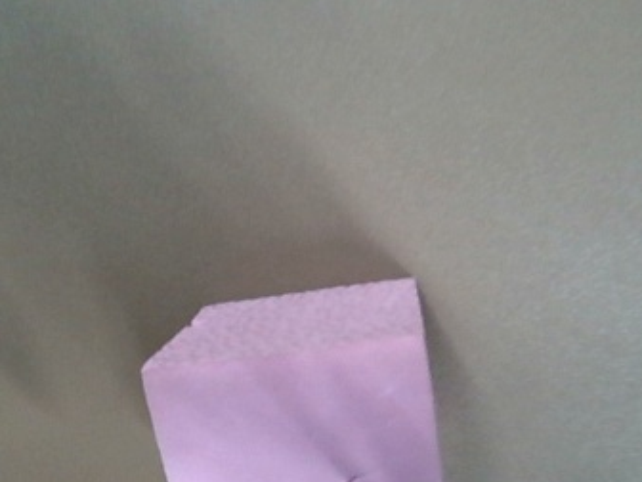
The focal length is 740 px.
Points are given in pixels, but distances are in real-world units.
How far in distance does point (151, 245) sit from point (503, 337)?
0.101 metres

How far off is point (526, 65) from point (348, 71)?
45 millimetres

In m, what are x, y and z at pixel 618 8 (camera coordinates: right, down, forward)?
(0.074, -0.057, 0.190)

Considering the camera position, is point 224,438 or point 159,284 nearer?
point 224,438

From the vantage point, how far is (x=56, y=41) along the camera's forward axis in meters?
0.203

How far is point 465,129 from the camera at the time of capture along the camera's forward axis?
0.197 m

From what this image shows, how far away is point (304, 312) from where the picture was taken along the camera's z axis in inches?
7.09

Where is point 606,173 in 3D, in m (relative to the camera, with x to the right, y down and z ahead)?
(0.074, -0.017, 0.196)

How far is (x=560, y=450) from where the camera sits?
20.8 centimetres

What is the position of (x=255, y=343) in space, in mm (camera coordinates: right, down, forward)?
(-14, 22, 159)

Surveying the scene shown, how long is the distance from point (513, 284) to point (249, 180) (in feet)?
0.253

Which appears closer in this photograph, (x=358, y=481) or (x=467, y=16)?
(x=358, y=481)

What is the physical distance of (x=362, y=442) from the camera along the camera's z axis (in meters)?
0.149

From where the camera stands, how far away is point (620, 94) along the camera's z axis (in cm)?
19.3

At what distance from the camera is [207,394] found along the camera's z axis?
150 millimetres

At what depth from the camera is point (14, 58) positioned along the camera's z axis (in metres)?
0.204

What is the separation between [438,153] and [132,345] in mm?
102

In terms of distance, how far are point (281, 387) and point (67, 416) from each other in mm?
101

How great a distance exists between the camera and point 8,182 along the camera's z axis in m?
0.210

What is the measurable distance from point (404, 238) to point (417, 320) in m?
0.049
